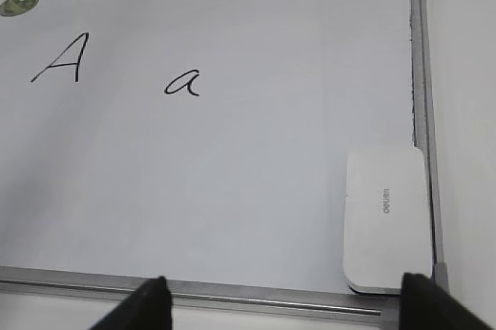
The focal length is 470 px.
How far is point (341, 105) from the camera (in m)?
0.47
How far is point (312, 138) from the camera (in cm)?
44.9
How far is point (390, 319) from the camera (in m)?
0.34
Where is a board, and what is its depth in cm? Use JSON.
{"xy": [180, 154], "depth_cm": 45.5}
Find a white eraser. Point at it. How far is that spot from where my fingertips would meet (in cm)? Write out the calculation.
Where the fingertips would meet: at (282, 306), depth ≈ 12.1 cm
White eraser: at (387, 226), depth ≈ 34.5 cm
Ahead = object depth - fingertip depth = 34.5 - 12.1 = 22.4 cm
Right of the fingertips ≈ 7.5 cm
Down from the fingertips ≈ -1.2 cm
Total distance = √(ahead² + right² + down²) = √(22.4² + 7.5² + (-1.2)²) = 23.7 cm
